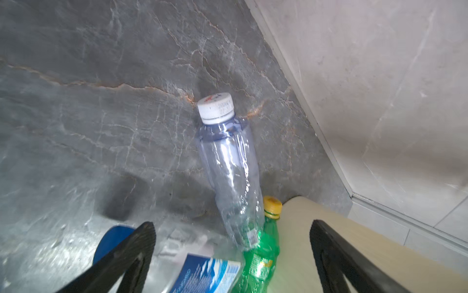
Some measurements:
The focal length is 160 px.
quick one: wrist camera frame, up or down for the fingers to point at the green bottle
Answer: Down, in the image.
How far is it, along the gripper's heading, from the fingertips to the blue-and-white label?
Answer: Roughly 1.0 inches.
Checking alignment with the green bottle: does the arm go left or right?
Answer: Looks like right.
